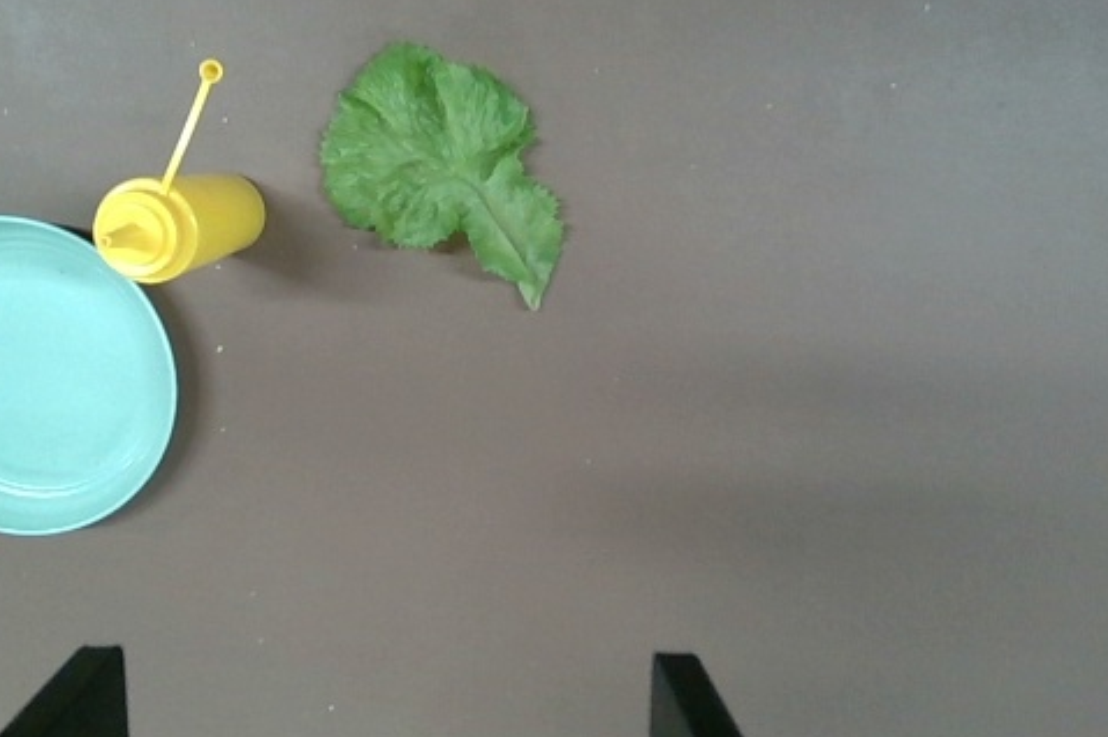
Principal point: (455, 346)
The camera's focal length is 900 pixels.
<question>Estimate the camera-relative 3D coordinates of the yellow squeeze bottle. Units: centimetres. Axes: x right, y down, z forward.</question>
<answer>(-12.4, -5.5, 40.9)</answer>
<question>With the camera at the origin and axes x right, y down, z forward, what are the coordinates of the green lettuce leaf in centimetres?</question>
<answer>(-0.6, -10.3, 52.6)</answer>
